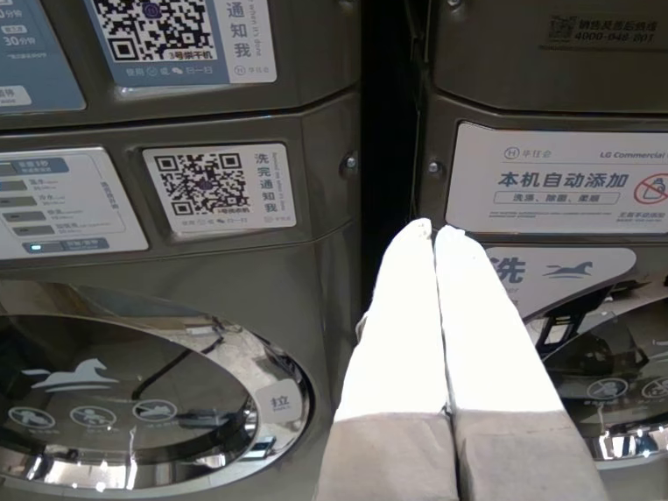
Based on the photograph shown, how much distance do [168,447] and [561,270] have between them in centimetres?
59.0

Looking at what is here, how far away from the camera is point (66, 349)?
2.063ft

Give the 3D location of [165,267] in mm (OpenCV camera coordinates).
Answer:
(-141, 15, 500)

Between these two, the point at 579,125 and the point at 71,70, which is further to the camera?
the point at 579,125

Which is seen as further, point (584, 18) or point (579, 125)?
point (579, 125)

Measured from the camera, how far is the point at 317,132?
41.6 centimetres

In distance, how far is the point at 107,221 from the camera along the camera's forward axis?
45.2cm

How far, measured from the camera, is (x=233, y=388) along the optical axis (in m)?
0.698

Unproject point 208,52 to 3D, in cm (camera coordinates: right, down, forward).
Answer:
(-7.3, -11.7, 35.5)

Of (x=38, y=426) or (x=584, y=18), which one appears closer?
(x=584, y=18)

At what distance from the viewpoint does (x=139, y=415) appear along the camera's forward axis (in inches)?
29.03

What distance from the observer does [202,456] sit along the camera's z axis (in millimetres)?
838

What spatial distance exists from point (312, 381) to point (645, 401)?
45.5 cm

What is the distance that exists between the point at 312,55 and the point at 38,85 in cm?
16.3

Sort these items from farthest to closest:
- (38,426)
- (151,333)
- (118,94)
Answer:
(38,426) → (151,333) → (118,94)

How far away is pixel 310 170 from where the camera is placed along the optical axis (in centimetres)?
44.1

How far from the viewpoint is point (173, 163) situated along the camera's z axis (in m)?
0.421

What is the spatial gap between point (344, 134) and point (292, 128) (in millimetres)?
45

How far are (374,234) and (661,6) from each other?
0.317 metres

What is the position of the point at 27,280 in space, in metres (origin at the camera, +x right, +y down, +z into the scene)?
(-0.265, 0.027, 0.522)

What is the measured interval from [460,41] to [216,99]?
0.158m

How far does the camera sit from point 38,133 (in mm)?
390

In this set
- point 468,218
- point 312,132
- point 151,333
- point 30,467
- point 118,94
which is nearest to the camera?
point 118,94
